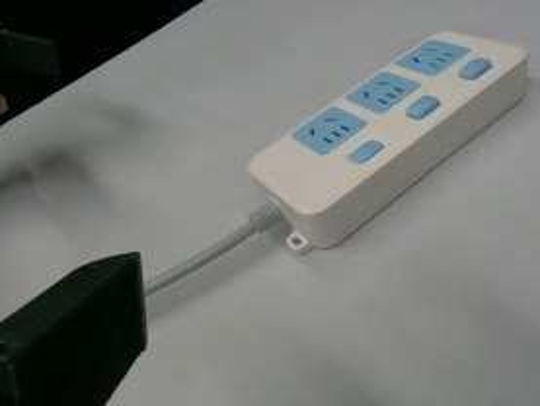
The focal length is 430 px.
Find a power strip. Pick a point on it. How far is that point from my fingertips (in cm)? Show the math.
Where the fingertips would meet: pixel (336, 258), depth ≈ 11.2 cm
Power strip: pixel (392, 131), depth ≈ 22.5 cm
Ahead = object depth − fingertip depth = 22.5 − 11.2 = 11.3 cm
Right of the fingertips ≈ 3.9 cm
Down from the fingertips ≈ -6.1 cm
Straight-line distance = √(ahead² + right² + down²) = √(11.3² + 3.9² + (-6.1)²) = 13.4 cm
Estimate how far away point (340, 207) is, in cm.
20.8
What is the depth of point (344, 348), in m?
0.185
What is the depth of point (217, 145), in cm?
32.6
